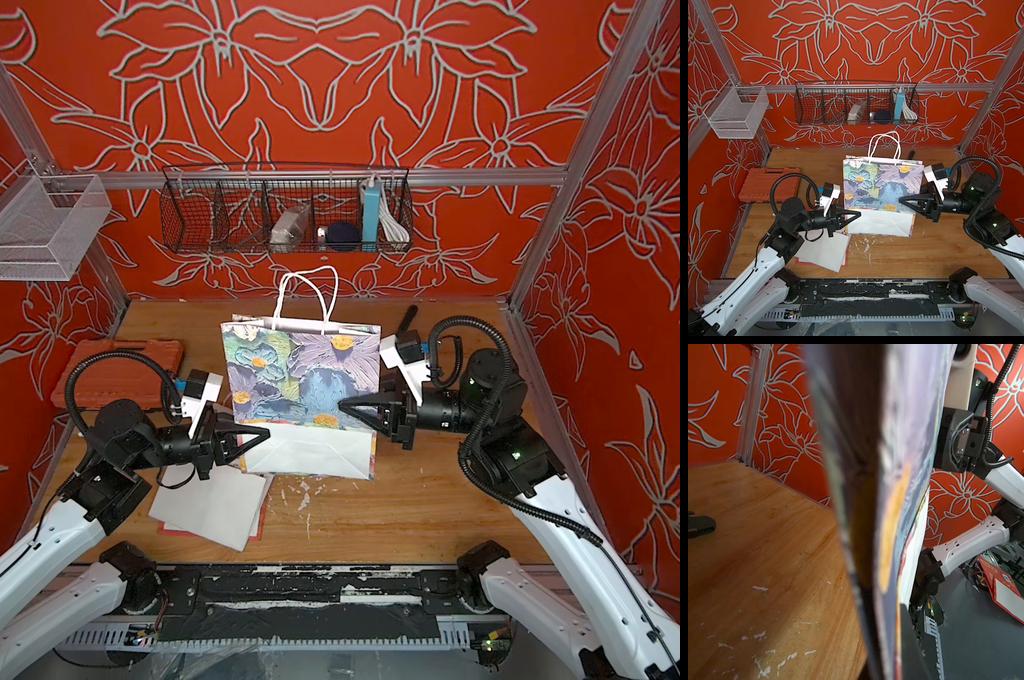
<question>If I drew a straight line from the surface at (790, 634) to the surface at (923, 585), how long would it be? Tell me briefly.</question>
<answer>Best guess: 30 centimeters.</answer>
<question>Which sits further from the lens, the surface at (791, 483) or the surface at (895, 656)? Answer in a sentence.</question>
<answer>My answer is the surface at (791, 483).</answer>
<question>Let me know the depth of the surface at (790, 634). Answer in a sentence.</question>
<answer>The depth is 37 centimeters.</answer>
